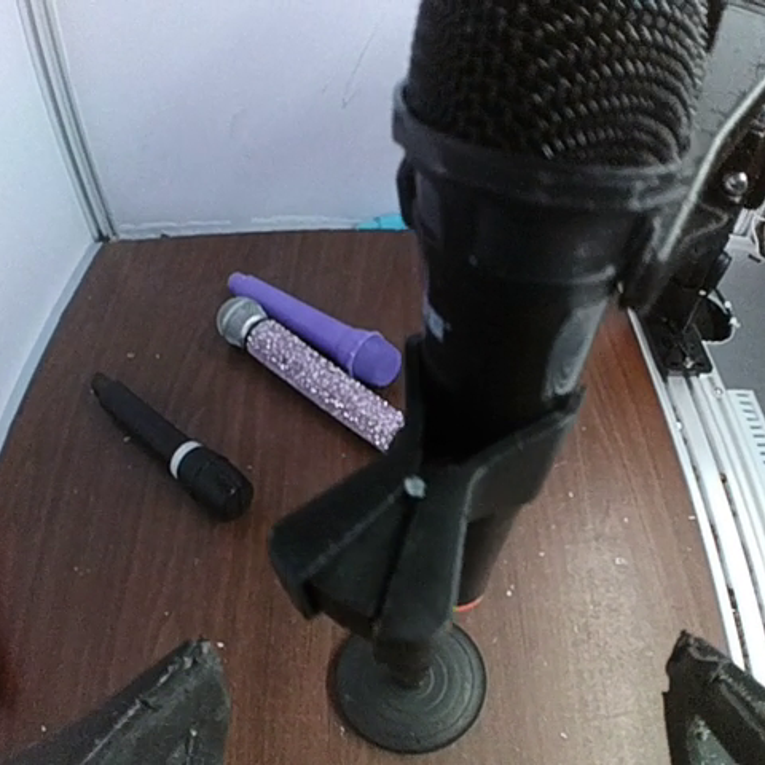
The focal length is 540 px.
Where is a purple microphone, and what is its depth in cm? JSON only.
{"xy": [351, 402], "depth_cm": 46.6}
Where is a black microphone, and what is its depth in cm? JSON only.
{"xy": [542, 120], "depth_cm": 6.6}
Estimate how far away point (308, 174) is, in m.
0.67
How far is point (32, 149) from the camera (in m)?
0.48
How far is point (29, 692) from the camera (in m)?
0.31
